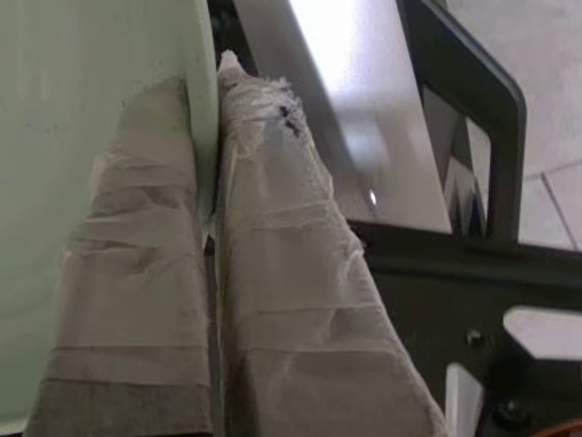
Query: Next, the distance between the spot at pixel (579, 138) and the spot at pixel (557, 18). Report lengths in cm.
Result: Roughly 10.1 cm in a straight line.
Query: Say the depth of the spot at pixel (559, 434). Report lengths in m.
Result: Its depth is about 0.276 m.
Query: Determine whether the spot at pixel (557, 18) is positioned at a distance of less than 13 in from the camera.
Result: No.
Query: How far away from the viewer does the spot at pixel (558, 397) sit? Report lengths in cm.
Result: Roughly 28.1 cm.
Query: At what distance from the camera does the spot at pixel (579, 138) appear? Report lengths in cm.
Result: I'd estimate 72.6 cm.
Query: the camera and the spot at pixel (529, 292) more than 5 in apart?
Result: Yes.
